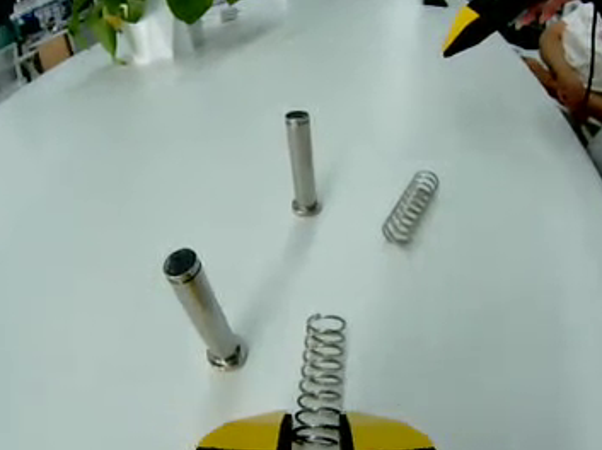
If you pull the metal pin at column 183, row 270 toward the centre of the photo, on which side of it are you, right or left?
right

If objects in the photo were listed from top to bottom, which of the metal pin or the fitted spring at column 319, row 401 would come later?
the fitted spring

Rotate the picture so its right edge becomes the top. Is the metal pin now above or below the fitted spring?
below

Looking from the bottom of the picture upward, is the metal pin seen earlier than the fitted spring?
no

